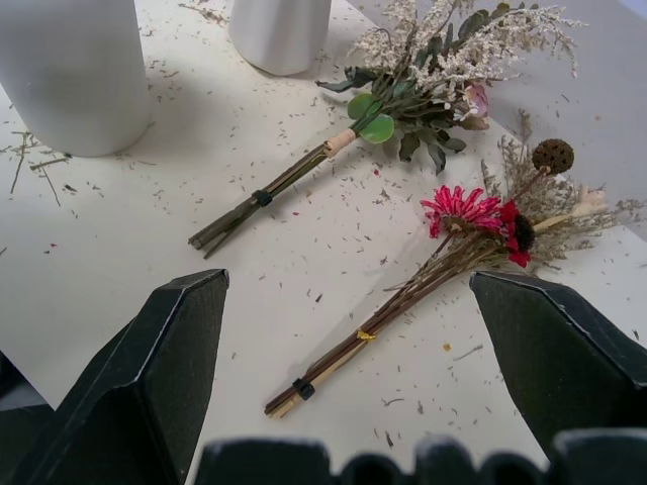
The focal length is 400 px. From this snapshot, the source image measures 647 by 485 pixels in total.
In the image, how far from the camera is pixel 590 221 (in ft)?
1.103

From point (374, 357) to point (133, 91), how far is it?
21.6cm

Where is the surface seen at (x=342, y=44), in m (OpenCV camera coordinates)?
(0.023, -0.179, 0.362)

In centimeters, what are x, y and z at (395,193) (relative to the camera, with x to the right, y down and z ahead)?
(5.8, -3.6, 29.7)

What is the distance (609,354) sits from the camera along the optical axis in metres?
0.062

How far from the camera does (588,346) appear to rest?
0.065 metres

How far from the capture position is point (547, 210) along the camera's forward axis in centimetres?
31.4

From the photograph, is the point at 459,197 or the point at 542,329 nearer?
the point at 542,329

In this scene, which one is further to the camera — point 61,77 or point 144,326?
point 61,77

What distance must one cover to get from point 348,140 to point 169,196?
12.9 centimetres

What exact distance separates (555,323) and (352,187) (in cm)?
22.2

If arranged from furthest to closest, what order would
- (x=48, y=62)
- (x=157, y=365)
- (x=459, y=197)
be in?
1. (x=459, y=197)
2. (x=48, y=62)
3. (x=157, y=365)

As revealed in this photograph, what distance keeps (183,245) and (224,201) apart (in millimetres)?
41

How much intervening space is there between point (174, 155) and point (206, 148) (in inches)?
0.89

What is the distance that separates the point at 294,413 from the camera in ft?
0.689

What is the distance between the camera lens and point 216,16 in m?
0.340

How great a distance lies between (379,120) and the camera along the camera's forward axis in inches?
11.85

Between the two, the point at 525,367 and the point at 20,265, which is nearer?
the point at 525,367

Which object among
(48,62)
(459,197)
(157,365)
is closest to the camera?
(157,365)

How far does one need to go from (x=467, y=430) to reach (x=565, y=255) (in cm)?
17.1

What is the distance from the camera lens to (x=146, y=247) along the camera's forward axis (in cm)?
23.8

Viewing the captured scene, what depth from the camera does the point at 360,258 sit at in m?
0.265

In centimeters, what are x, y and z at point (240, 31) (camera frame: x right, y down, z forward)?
(-6.0, -16.4, 31.0)
